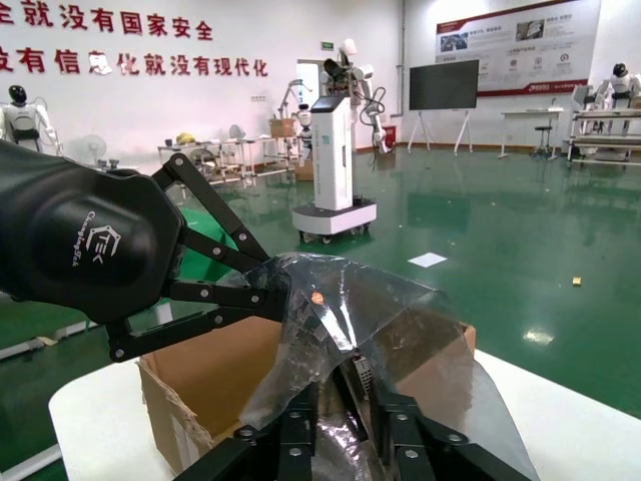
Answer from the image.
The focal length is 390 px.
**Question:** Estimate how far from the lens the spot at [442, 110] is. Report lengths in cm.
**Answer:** 609.2 cm

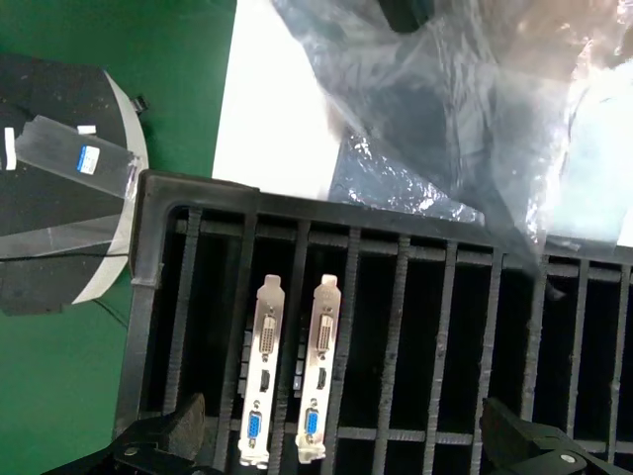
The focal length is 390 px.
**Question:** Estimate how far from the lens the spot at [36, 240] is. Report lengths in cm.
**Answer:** 77.5 cm

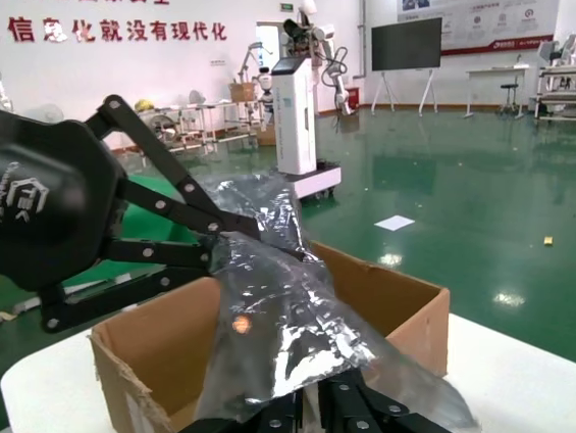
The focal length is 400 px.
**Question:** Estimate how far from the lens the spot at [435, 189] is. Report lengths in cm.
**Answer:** 328.2 cm

